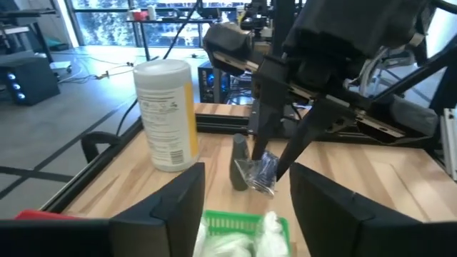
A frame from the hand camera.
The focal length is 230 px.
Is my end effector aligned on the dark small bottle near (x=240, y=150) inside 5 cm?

No

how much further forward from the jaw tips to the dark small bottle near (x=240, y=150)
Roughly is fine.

27 cm

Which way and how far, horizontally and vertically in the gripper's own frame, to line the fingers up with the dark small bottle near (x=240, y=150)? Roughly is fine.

Right 1 cm and down 11 cm

